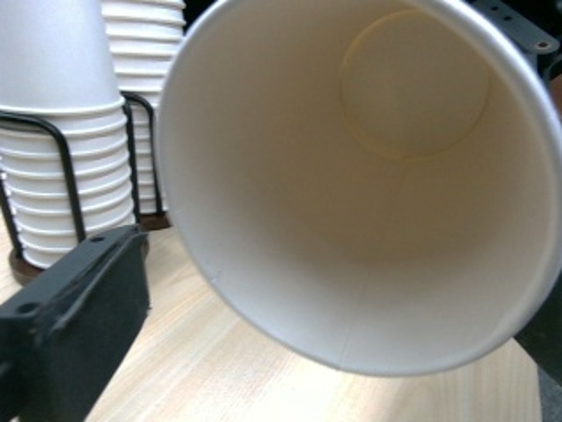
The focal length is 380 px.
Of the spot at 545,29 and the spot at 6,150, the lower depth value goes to the spot at 545,29.
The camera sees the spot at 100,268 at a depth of 7.4 centimeters.
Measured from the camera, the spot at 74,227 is 25.9 centimeters away.
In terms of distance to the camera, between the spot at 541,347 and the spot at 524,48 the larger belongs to the spot at 524,48.
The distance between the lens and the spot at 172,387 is 21.2 centimeters.
